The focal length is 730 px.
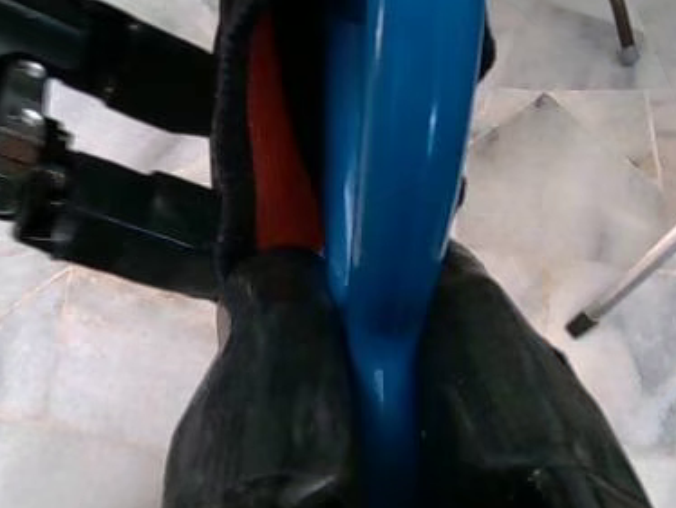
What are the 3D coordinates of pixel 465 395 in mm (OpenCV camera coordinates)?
(11, 12, 63)

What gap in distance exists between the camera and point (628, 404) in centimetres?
94.4

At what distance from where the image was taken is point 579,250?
1074 millimetres

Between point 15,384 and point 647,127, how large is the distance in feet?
3.382

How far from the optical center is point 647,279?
1051mm

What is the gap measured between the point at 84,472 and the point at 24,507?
7.7 centimetres

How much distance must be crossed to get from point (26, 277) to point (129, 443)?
0.296 m

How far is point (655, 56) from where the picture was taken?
129.3 centimetres

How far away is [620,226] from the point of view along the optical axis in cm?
110.2

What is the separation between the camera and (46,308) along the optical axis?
0.978 meters

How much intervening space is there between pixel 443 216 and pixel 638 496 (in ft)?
0.118

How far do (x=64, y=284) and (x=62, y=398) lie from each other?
0.170 metres

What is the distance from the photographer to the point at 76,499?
33.05 inches

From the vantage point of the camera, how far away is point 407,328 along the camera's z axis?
0.068m

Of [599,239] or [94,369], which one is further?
[599,239]

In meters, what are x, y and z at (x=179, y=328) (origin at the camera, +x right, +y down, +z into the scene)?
(-0.214, 0.100, 0.969)

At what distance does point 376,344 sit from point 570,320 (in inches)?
39.20

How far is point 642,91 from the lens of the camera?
125.1 centimetres

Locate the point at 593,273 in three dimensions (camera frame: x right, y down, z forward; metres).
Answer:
(0.364, 0.029, 1.054)
